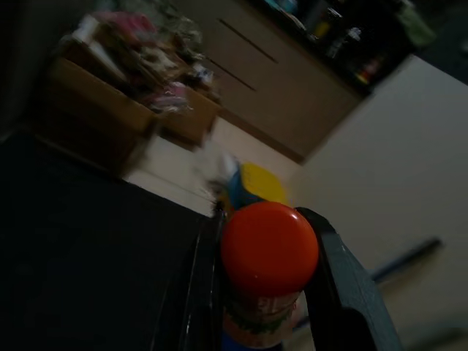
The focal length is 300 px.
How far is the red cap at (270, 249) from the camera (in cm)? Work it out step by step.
Real size ≈ 2.4 cm
Opposite edges: (221, 249), (317, 249)
Size in pixels = 317 - 221 = 96 px
Distance from the camera = focal length × real size / size in pixels = 300 × 2.4 / 96 = 7.5 cm
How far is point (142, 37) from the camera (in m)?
1.002
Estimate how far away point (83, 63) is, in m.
0.930
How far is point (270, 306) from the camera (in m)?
0.078
